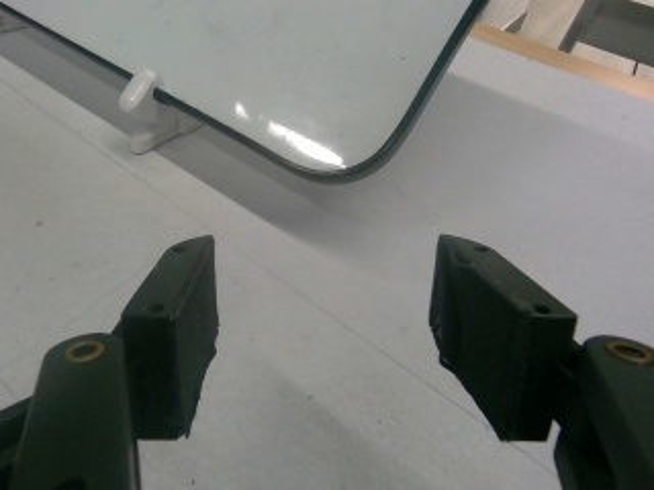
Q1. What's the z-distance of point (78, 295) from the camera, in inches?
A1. 6.2 in.

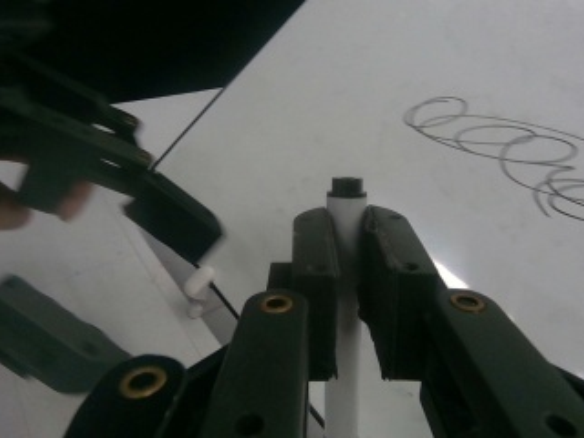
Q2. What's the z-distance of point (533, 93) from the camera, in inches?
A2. 8.5 in.

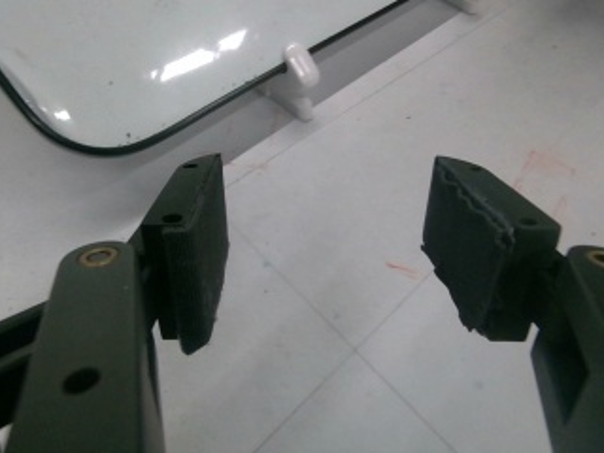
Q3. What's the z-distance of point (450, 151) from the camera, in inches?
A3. 8.5 in.

